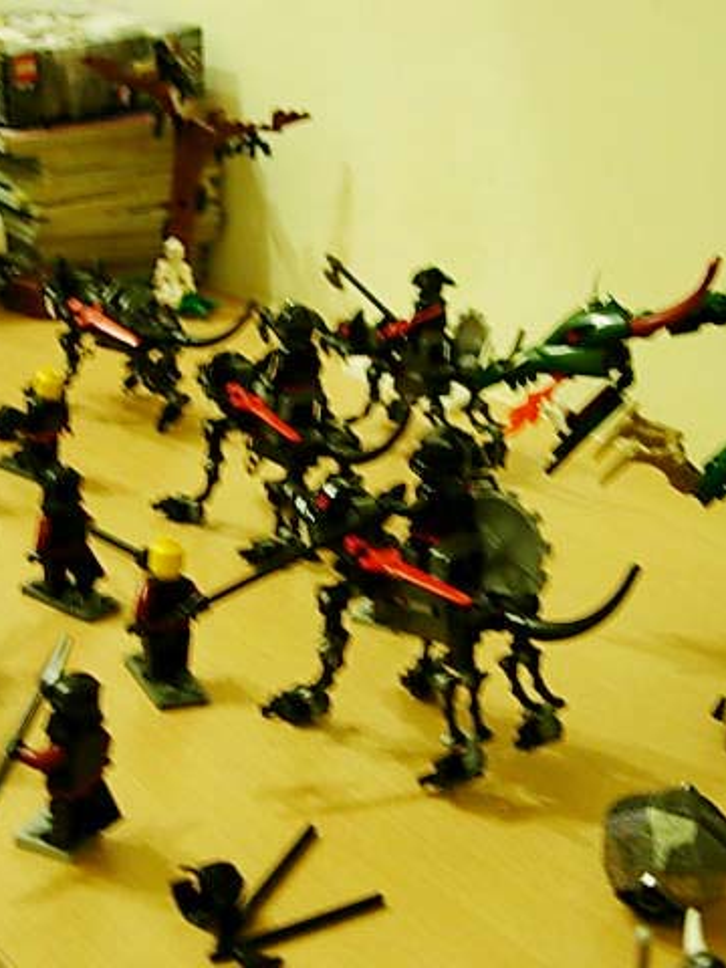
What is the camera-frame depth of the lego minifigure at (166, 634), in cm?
42.1
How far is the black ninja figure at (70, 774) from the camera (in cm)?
35.4
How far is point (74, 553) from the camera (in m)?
0.45
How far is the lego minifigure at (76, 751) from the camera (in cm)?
35.4
